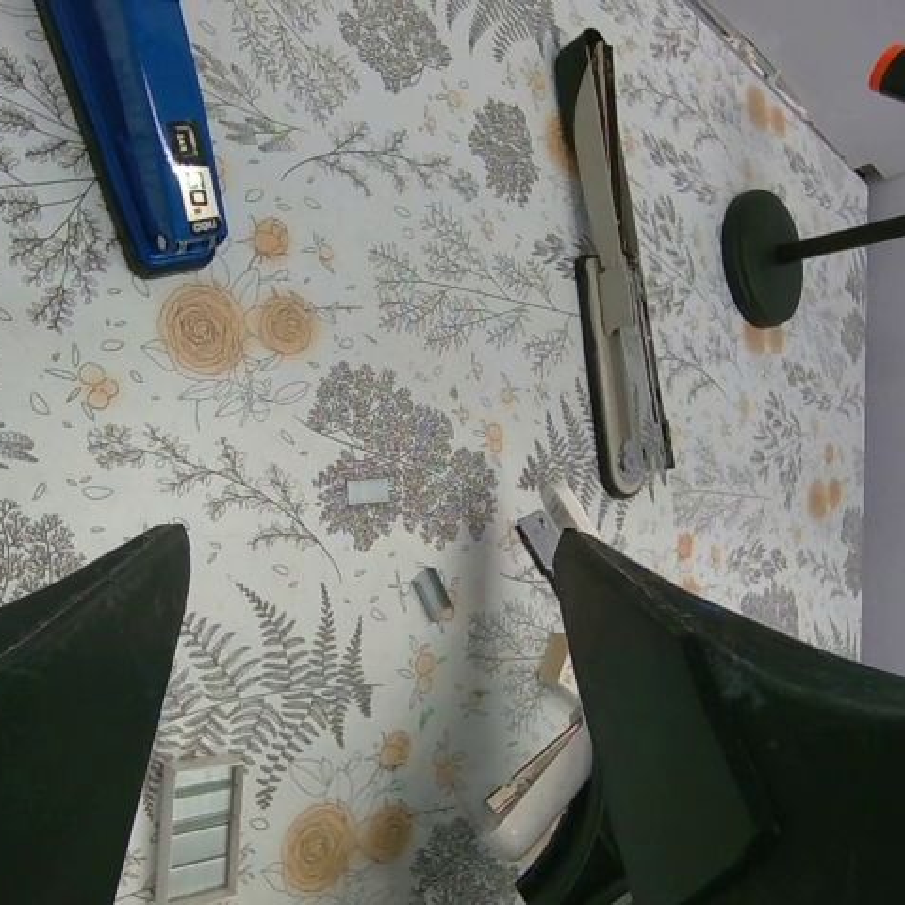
lateral gap from the fingertips to the small blue stapler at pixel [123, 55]	9.0 centimetres left
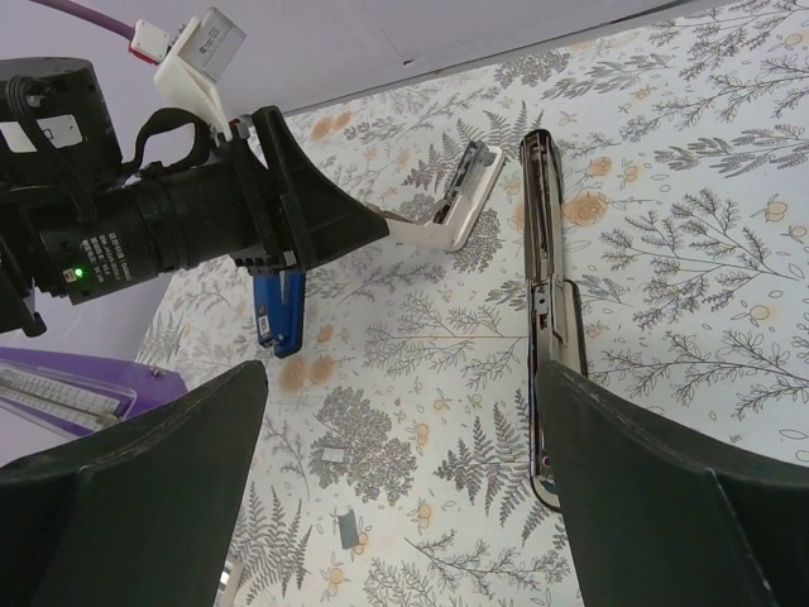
lateral gap from the fingertips to the small blue stapler	13.3 centimetres left
